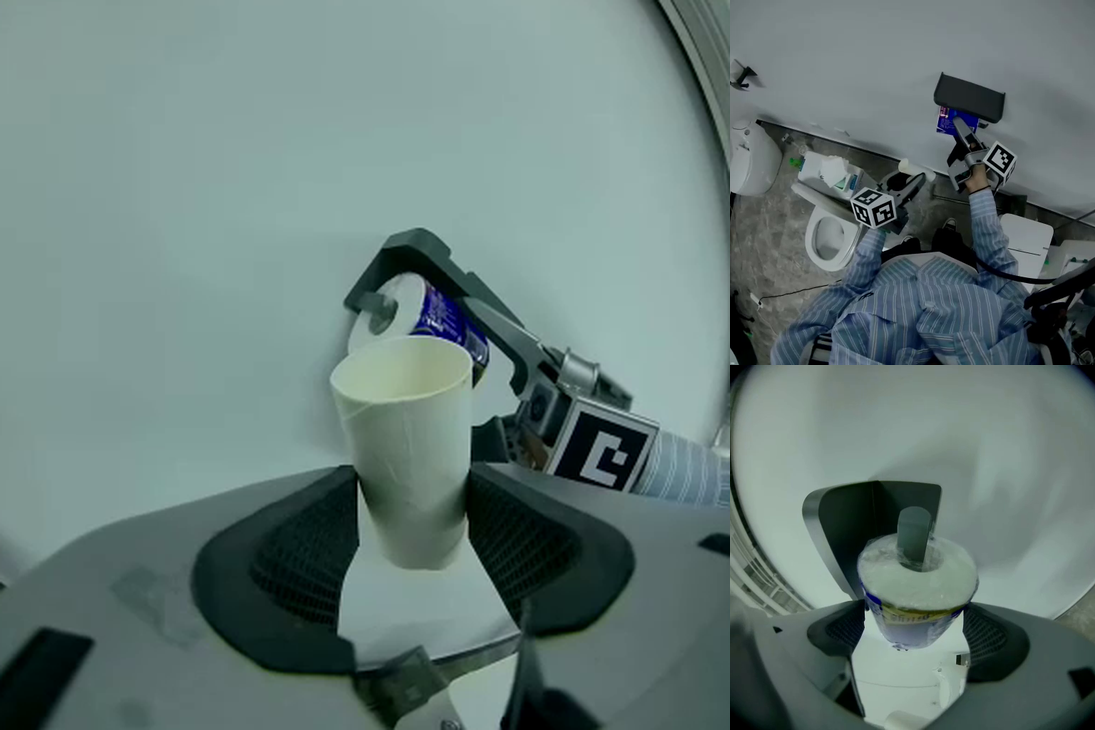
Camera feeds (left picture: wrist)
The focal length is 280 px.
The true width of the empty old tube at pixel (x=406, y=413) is 35 mm.
